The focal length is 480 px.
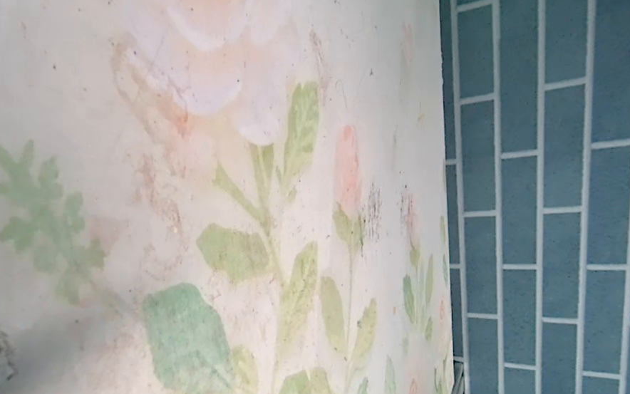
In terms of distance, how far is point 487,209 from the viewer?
625mm

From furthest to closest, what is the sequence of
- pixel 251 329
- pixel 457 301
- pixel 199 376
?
pixel 457 301, pixel 251 329, pixel 199 376

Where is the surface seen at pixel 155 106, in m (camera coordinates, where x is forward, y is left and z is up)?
(0.131, 0.045, 0.023)

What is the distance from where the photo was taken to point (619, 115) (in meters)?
0.56

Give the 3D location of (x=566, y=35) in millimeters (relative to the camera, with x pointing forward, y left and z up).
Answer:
(568, -251, 150)

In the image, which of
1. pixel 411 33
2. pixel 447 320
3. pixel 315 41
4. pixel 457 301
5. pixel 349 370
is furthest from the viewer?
pixel 457 301

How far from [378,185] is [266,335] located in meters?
0.16

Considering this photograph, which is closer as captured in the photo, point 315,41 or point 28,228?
point 28,228

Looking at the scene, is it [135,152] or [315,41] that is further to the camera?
[315,41]

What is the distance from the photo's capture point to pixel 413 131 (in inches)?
16.48

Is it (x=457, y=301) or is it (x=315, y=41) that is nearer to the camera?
(x=315, y=41)

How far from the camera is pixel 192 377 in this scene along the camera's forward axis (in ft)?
0.46

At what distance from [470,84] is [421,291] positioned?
26.4cm

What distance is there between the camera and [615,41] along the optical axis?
1.820ft

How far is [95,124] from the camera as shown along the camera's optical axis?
0.364 feet

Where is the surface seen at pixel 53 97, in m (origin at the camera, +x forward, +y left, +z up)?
(0.100, 0.058, 0.020)

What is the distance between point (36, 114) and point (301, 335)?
0.492 feet

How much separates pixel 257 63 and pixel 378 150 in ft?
0.50

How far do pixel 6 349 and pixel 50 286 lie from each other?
0.01 m

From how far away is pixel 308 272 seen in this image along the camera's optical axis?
222mm

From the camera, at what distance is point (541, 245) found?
2.008 feet

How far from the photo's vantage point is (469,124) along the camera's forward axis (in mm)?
611

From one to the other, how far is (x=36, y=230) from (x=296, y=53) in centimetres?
14.9
